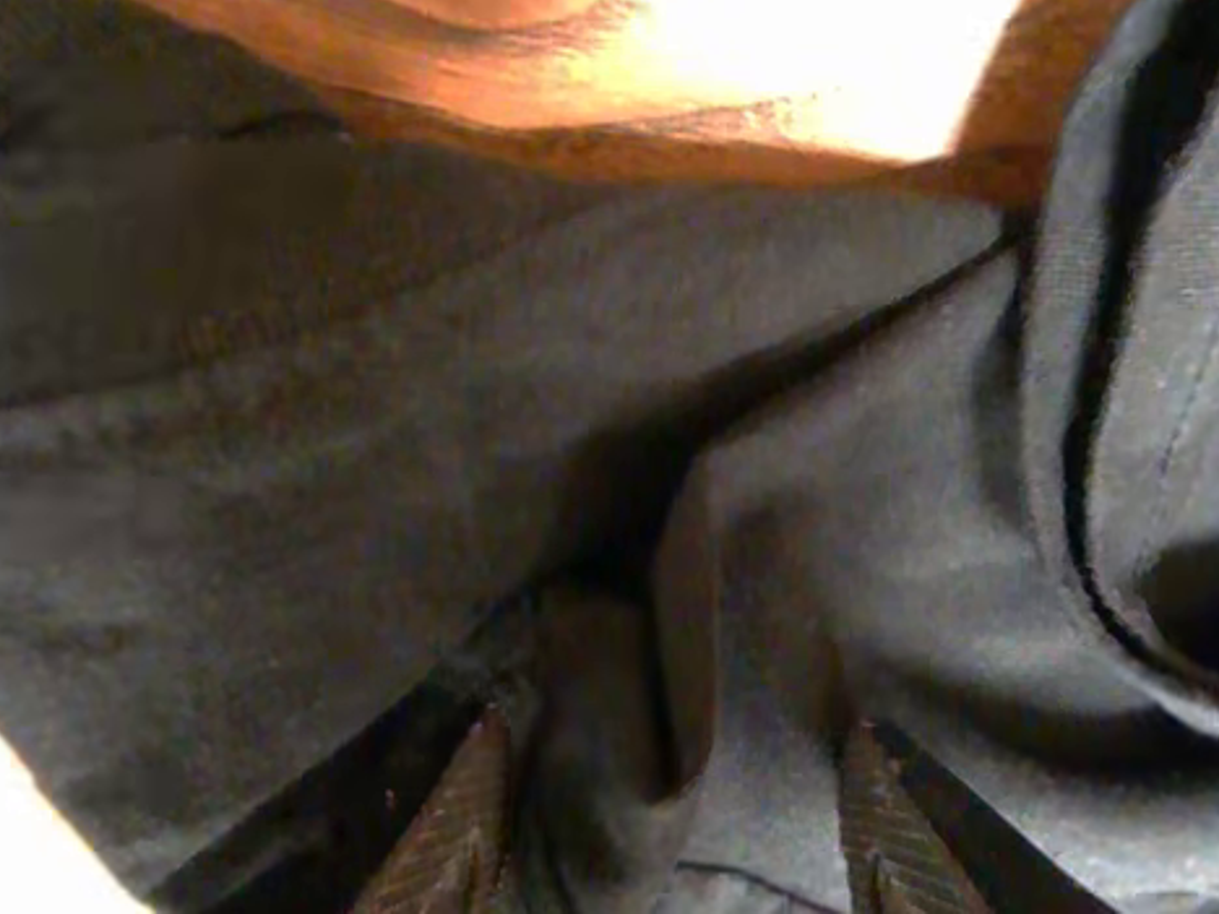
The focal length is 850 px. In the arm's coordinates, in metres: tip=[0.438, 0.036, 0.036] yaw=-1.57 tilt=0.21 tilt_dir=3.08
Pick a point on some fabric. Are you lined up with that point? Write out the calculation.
Fabric: pixel (725, 537)
Where the gripper would land: (672, 747)
Gap right in the picture ≈ 0.005 m
Gap up in the picture ≈ 0.019 m
Picture right, in the arm's axes = (cos(yaw), sin(yaw)) = (cos(-1.57), sin(-1.57)) = (0.001, -1.000)
Picture up, in the arm's axes = (-sin(yaw), cos(yaw)) = (1.000, 0.001)
Move = gap right × picture right + gap up × picture up = 0.005 × (0.001, -1.000) + 0.019 × (1.000, 0.001) = (0.019, -0.005) m
Goal = tip + move = (0.438, 0.036) + (0.019, -0.005) = (0.457, 0.031) m
Length of the move = √(0.019² + (-0.005)²) = 0.01965 m
Lined up (within 0.02 m)? 0.01965 < 0.02, so yes
